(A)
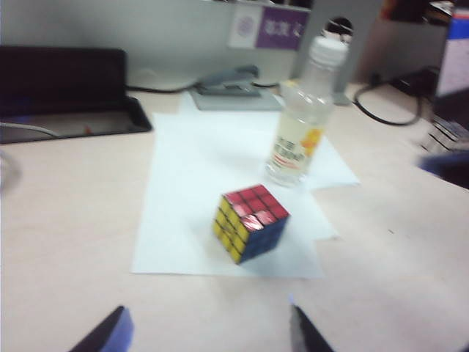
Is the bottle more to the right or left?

Right.

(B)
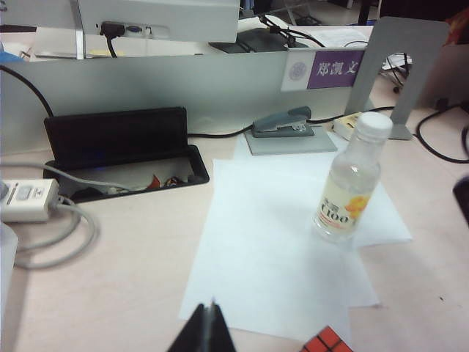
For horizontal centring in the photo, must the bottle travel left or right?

Left.

